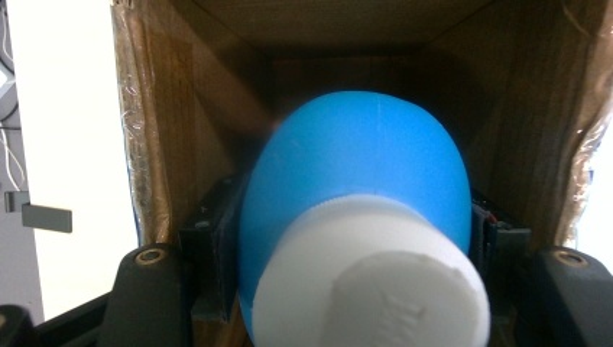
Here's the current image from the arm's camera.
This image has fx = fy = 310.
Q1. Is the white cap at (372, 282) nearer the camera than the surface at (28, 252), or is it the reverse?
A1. The white cap at (372, 282).

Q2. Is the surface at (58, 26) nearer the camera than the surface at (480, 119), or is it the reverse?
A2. The surface at (480, 119).

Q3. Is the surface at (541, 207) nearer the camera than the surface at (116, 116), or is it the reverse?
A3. The surface at (541, 207).

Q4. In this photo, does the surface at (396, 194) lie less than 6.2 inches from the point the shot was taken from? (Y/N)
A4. Y.

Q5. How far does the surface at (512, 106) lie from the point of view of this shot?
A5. 2.9 inches.

